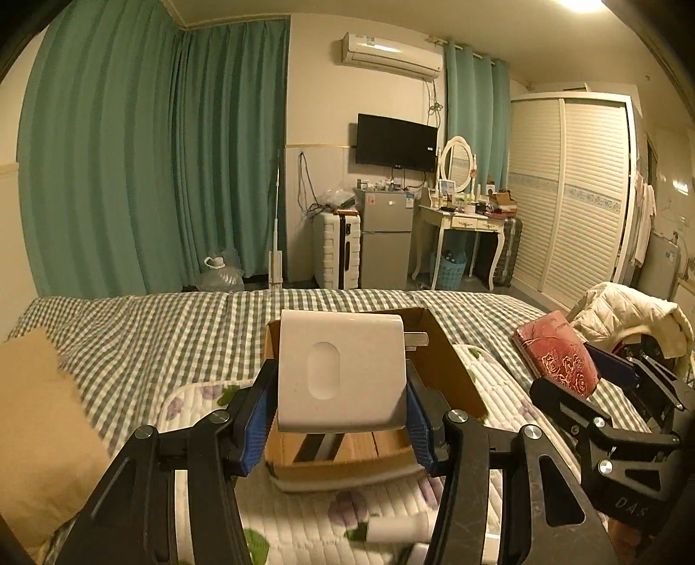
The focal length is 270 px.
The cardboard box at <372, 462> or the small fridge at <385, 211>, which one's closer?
the cardboard box
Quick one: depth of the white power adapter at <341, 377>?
around 9.4 cm
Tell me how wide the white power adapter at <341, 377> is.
around 4.7 cm
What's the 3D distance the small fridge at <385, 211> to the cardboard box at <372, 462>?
around 184.1 cm
